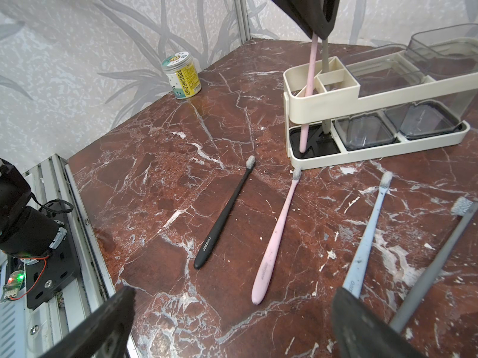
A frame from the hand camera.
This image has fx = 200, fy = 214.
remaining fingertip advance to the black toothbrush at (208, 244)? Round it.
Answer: 14 cm.
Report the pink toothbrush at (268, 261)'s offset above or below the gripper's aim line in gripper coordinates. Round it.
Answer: Down by 10 cm.
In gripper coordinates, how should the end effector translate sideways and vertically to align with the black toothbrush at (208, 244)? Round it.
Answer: Left by 3 cm, down by 10 cm.
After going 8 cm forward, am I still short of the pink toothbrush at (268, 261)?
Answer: Yes.
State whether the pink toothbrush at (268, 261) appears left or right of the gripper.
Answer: Right.
